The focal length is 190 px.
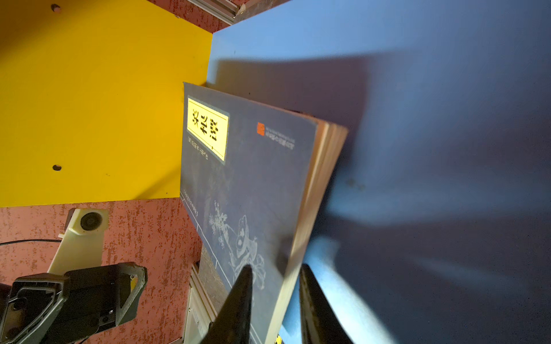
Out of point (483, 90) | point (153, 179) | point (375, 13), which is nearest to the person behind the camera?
point (483, 90)

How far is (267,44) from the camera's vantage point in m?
0.15

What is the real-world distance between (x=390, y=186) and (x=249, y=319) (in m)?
0.08

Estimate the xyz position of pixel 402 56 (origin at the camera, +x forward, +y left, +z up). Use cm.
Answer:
(7.8, -5.2, 4.2)

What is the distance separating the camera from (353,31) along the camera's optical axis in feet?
0.31

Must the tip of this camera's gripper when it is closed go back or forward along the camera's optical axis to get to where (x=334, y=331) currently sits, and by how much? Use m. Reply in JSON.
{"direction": "back", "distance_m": 0.036}

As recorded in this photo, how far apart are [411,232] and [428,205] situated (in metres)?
0.01

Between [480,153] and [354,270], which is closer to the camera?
[480,153]

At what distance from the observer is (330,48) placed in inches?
4.11

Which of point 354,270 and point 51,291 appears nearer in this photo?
point 354,270

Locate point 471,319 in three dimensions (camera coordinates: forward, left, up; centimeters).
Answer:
(6.3, -6.5, -4.7)

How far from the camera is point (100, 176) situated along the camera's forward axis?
0.683 ft

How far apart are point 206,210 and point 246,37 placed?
15.3cm

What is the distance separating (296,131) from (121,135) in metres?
0.21

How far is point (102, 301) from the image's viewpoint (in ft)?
0.79

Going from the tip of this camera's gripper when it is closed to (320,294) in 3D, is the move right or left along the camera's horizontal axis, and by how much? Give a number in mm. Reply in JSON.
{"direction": "right", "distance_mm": 19}

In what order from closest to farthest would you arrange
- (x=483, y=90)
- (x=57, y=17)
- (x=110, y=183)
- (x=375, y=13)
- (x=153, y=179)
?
(x=483, y=90)
(x=375, y=13)
(x=57, y=17)
(x=110, y=183)
(x=153, y=179)

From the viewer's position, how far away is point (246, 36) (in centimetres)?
17.5

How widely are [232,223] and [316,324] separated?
89mm

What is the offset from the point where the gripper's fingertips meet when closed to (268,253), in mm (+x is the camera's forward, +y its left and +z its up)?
(9, 1, 7)

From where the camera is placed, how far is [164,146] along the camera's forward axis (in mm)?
238

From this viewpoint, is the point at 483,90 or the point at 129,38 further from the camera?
the point at 129,38

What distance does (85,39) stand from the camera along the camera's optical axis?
17.3 centimetres

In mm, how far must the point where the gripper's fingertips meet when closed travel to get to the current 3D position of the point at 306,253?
31

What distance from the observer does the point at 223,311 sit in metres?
0.07

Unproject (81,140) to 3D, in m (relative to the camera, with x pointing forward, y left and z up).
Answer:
(0.191, 0.190, 0.025)

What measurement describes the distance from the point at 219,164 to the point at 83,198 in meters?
0.17
